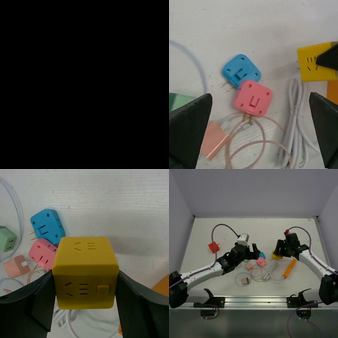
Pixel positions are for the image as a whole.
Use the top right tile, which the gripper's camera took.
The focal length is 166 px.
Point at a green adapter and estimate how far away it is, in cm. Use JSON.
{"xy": [174, 103], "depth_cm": 24.1}
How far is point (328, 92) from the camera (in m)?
0.396
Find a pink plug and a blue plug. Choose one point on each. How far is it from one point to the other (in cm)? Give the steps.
Pink plug: pixel (254, 97), depth ≈ 29.1 cm
Blue plug: pixel (241, 71), depth ≈ 30.8 cm
Gap across the image ≈ 5.3 cm
Depth gap = 30.8 - 29.1 = 1.7 cm
Distance = √(gap across the image² + depth gap²) = √(5.3² + 1.7²) = 5.6 cm
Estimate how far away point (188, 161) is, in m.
0.103
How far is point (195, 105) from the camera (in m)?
0.114
